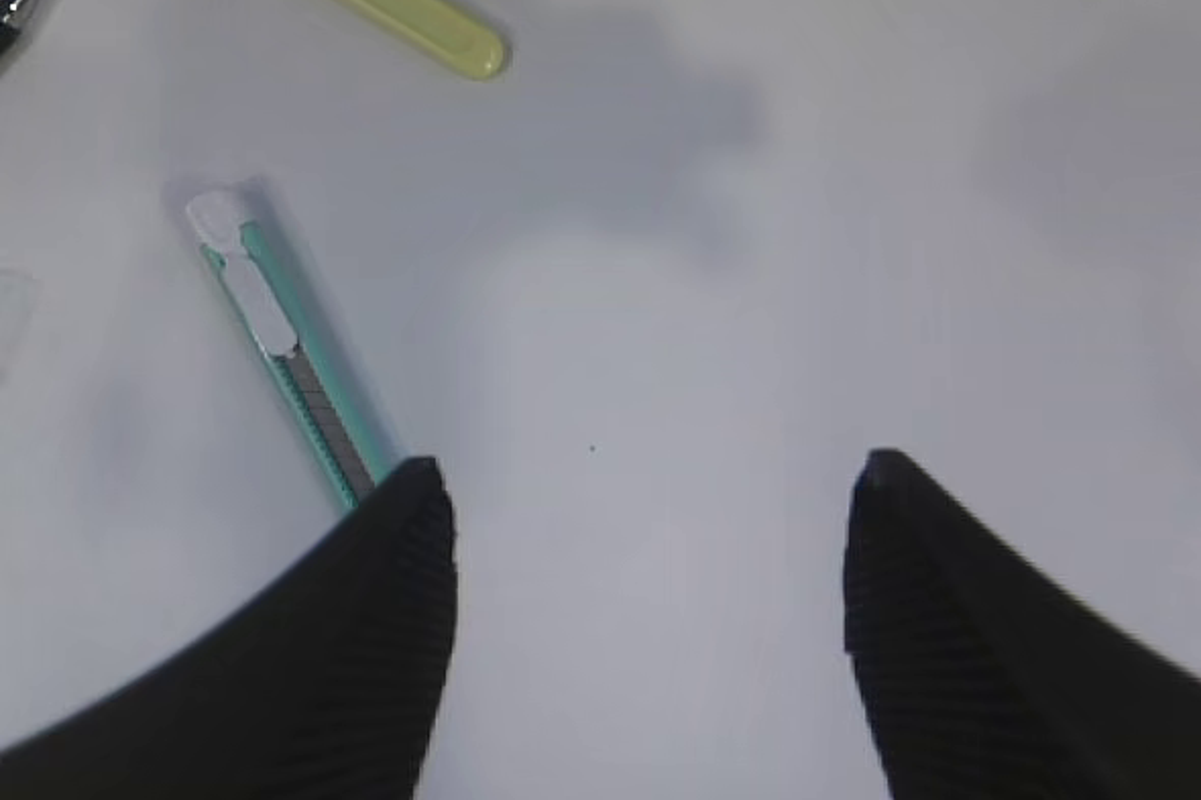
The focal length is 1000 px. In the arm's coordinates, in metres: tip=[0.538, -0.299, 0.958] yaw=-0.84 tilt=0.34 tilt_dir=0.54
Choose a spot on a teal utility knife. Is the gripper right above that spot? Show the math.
Teal utility knife: at (233, 241)
Where the gripper would land: (595, 307)
Gap right in the picture ≈ -0.097 m
Gap up in the picture ≈ 0.020 m
Picture right, in the arm's axes = (cos(yaw), sin(yaw)) = (cos(-0.84), sin(-0.84)) = (0.667, -0.745)
Picture up, in the arm's axes = (-sin(yaw), cos(yaw)) = (0.745, 0.667)
Move = gap right × picture right + gap up × picture up = -0.097 × (0.667, -0.745) + 0.020 × (0.745, 0.667) = (-0.050, 0.086) m
Goal = tip + move = (0.538, -0.299) + (-0.050, 0.086) = (0.488, -0.213) m
Distance to move = √((-0.050)² + 0.086²) = 0.099 m
Lined up (within 0.02 m)? 0.099 ≥ 0.02, so no
